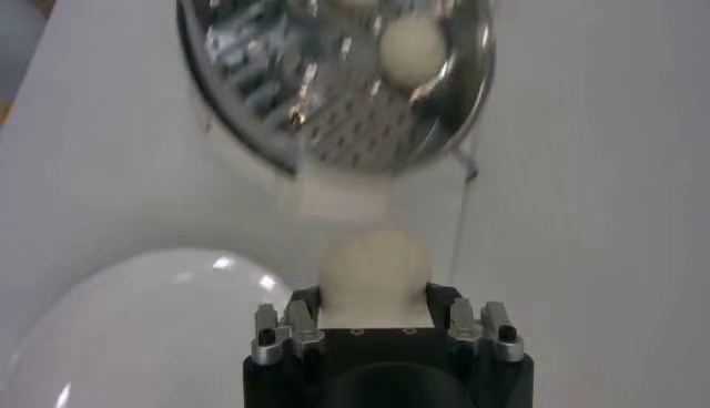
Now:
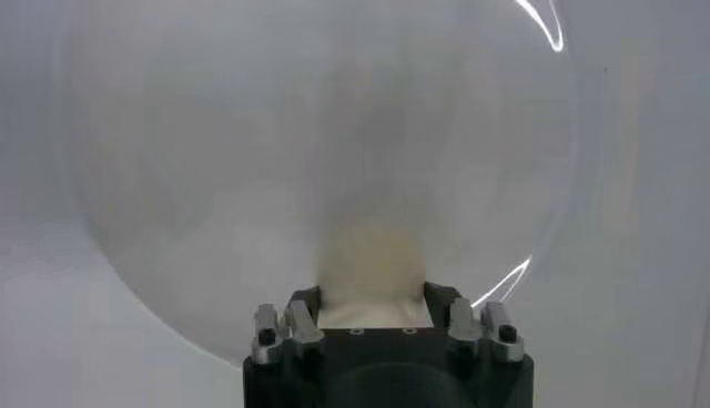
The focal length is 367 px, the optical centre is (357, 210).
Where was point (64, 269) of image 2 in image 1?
out of view
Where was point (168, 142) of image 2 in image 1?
[70, 385]
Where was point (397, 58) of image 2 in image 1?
[223, 341]
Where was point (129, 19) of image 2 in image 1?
[71, 321]
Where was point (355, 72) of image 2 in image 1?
[196, 348]
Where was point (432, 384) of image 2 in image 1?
on the gripper
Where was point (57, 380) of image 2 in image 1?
out of view
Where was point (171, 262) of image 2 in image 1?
out of view
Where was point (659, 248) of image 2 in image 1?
out of view
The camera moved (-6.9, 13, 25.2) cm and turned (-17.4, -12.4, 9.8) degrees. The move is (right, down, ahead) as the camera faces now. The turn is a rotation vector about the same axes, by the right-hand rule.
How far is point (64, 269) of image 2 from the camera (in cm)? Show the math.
Match in image 1: out of view, so can't triangulate
Estimated depth ≈ 21.8 cm
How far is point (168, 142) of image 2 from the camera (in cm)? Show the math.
Match in image 1: (70, 385)
Lens distortion: small
With the camera's turn undone = (70, 385) rotated by (17.4, 12.4, -9.8) degrees = (218, 280)
Disparity in y = 280 − 142 = 138 px
Pixels from centre = 280 − 210 = 70 px
Depth = (focal length × move down − pixels from centre × move ahead) / disparity = (367 × 13 − 70 × 25.2) / 138 = (4771 − 1764) / 138 = 3007 / 138 = 21.8 cm
